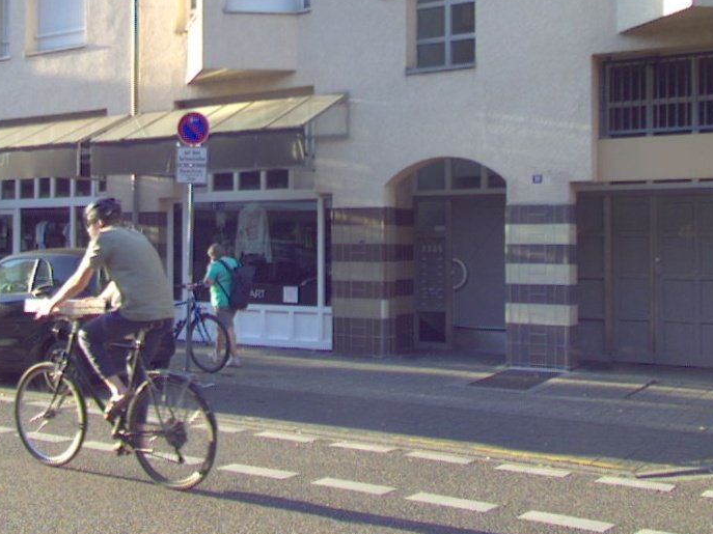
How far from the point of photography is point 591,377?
12.7 m

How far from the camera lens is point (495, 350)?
50.2 feet

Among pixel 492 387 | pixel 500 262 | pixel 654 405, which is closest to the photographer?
pixel 654 405

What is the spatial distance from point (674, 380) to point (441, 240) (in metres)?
4.09

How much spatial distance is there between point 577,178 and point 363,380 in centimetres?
354

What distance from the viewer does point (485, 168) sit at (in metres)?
16.9

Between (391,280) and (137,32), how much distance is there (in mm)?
5820

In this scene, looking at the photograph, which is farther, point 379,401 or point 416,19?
point 416,19

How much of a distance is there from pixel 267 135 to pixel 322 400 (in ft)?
13.6

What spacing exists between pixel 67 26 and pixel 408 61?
22.0ft

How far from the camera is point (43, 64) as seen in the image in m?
17.4

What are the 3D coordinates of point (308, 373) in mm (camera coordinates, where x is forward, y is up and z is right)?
(13092, -1292, -627)

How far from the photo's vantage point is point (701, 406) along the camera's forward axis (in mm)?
10820

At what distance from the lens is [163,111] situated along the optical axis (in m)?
16.1

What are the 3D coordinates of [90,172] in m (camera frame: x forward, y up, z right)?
(17.07, 1.55, -4.49)

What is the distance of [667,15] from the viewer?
12067 mm

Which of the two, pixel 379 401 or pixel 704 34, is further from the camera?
pixel 704 34

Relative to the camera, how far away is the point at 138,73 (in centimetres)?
1635

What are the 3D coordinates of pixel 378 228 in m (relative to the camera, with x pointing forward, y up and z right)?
(14.38, 0.52, 0.26)

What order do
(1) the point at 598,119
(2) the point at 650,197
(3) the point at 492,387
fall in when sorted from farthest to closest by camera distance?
1. (2) the point at 650,197
2. (1) the point at 598,119
3. (3) the point at 492,387

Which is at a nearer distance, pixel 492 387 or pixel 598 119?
pixel 492 387

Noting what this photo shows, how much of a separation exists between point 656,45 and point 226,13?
572 cm

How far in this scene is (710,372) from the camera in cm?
1325
